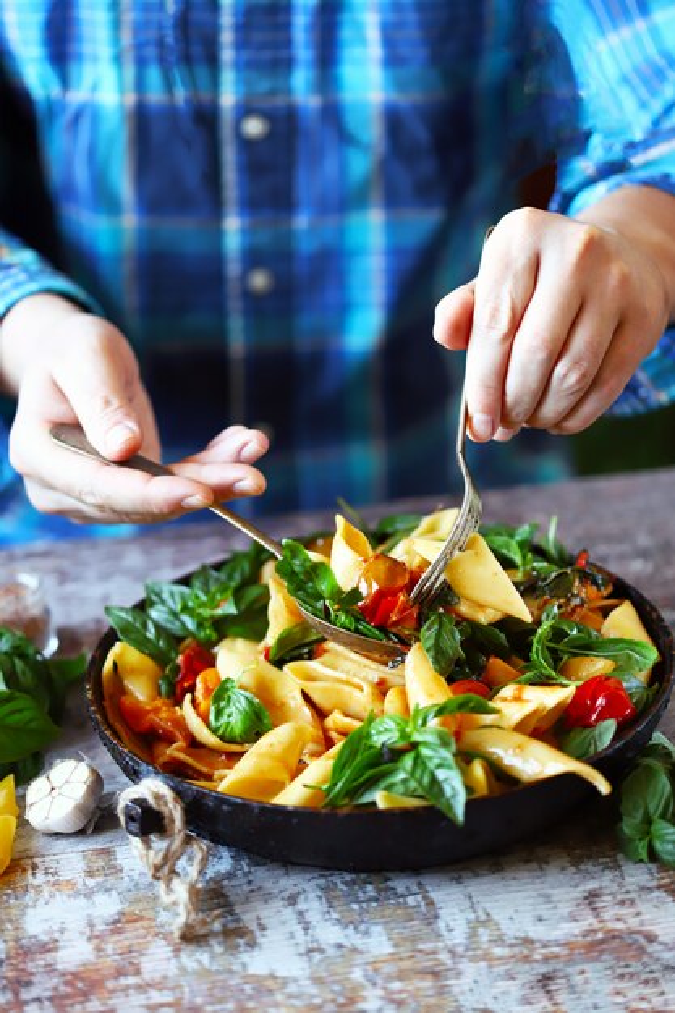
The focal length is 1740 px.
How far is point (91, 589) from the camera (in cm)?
102.8
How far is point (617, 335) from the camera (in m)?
0.822
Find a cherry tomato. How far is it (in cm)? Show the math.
Location: (599, 703)
Edge pixels: (565, 711), (628, 696)
Span in pixels = √((628 − 565)² + (711 − 696)²) = 65 px
Physical span ≈ 2.8 cm
Distance from the camera = focal length × physical span ÷ span in pixels = 1740 × 2.8 ÷ 65 = 75.0 cm
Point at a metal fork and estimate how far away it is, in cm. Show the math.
Location: (458, 528)
Edge pixels: (428, 607), (463, 389)
Span in pixels = √((463 − 428)² + (607 − 389)²) = 221 px
Physical span ≈ 10.1 cm
Distance from the camera = focal length × physical span ÷ span in pixels = 1740 × 10.1 ÷ 221 = 79.5 cm
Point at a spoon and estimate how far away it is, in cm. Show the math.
Location: (251, 533)
Edge pixels: (54, 426), (397, 662)
Span in pixels = √((397 − 54)² + (662 − 426)²) = 416 px
Physical span ≈ 19.1 cm
Distance from the camera = focal length × physical span ÷ span in pixels = 1740 × 19.1 ÷ 416 = 79.9 cm
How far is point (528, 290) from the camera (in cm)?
77.9
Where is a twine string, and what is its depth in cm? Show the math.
Location: (170, 855)
Edge pixels: (144, 779), (196, 934)
Span in pixels = √((196 − 144)² + (934 − 779)²) = 163 px
Physical span ≈ 6.9 cm
Distance from the camera = focal length × physical span ÷ span in pixels = 1740 × 6.9 ÷ 163 = 73.7 cm
